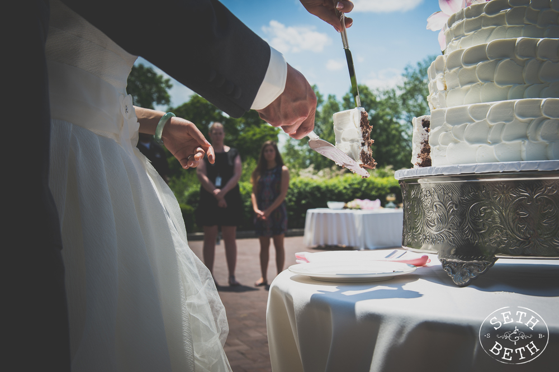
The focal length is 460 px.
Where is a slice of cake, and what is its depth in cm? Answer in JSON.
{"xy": [354, 136], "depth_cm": 90.7}
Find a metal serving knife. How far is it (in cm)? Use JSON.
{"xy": [349, 60], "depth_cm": 92.9}
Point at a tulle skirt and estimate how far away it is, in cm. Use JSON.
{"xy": [127, 249], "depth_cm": 72.4}
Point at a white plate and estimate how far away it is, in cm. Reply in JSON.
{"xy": [351, 270], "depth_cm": 91.2}
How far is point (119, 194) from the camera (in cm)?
75.1
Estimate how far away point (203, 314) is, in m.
0.833
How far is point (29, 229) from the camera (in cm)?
49.6
